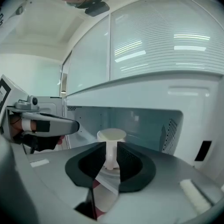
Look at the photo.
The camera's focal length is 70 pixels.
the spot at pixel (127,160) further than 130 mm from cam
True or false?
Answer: False.
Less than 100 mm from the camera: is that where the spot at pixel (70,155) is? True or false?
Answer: True.
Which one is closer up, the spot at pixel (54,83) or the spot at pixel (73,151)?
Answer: spot at pixel (73,151)
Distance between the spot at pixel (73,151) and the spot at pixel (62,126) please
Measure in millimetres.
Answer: 59
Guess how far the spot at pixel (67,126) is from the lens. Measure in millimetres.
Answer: 107
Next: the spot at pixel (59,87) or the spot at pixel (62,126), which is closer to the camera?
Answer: spot at pixel (62,126)
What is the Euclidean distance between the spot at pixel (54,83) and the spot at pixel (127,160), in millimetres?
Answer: 3073
